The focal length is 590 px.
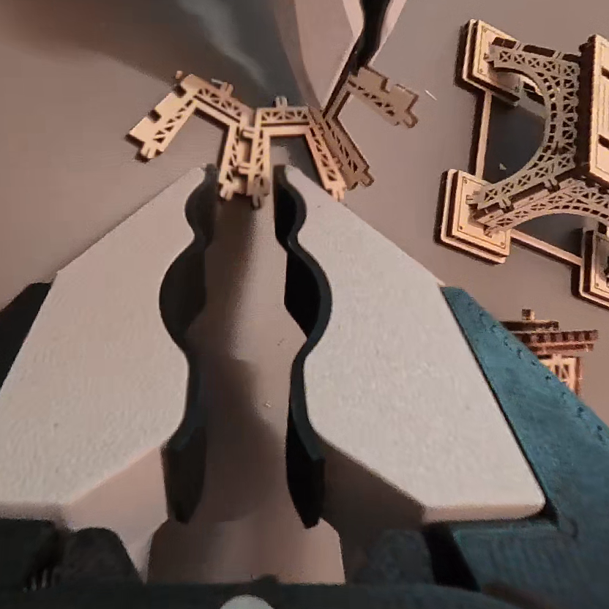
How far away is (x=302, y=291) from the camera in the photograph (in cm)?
10.5

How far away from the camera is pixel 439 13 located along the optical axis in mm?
201

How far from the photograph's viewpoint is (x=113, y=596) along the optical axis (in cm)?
5.5

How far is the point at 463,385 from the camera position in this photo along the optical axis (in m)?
0.082

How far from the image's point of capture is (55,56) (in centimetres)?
13.7

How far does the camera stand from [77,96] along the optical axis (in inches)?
5.45

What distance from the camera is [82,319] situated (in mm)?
85
